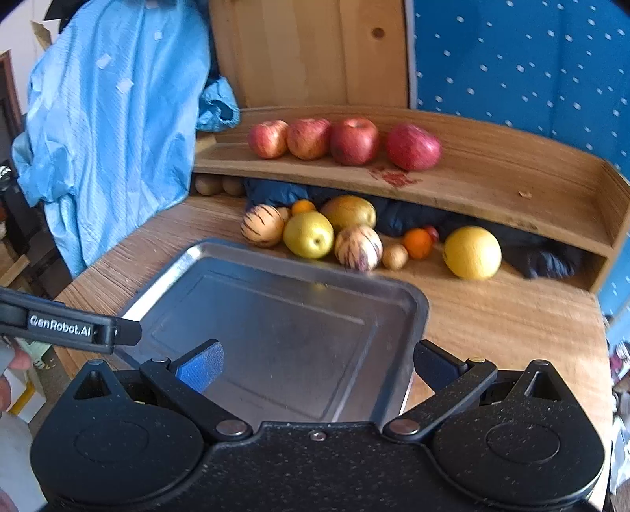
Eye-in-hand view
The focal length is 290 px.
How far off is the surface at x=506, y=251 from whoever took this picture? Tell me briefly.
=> About 0.300 m from the camera.
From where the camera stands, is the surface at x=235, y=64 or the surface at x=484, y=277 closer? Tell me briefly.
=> Looks like the surface at x=484, y=277.
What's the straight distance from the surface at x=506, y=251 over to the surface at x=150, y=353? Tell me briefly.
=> About 0.412 m apart.
